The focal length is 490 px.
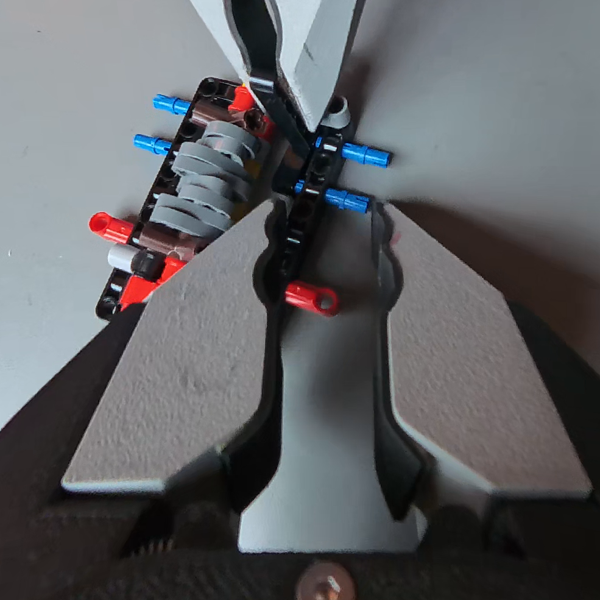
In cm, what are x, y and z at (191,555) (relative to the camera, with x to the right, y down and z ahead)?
(-1.1, 2.7, 5.7)

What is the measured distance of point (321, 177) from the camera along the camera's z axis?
15.1 cm

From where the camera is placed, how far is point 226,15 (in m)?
0.117

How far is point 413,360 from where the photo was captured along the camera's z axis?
0.082 m

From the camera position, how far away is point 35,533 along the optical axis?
6.4cm

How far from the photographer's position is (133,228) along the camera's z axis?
14.9cm

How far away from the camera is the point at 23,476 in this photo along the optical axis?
0.070m

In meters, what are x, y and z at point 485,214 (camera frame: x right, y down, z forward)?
(0.057, -0.027, 0.144)

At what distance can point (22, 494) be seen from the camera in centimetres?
6.8

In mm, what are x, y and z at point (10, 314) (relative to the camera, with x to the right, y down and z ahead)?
(-99, 3, 178)

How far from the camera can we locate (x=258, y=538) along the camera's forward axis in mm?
148

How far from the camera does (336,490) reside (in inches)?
5.69
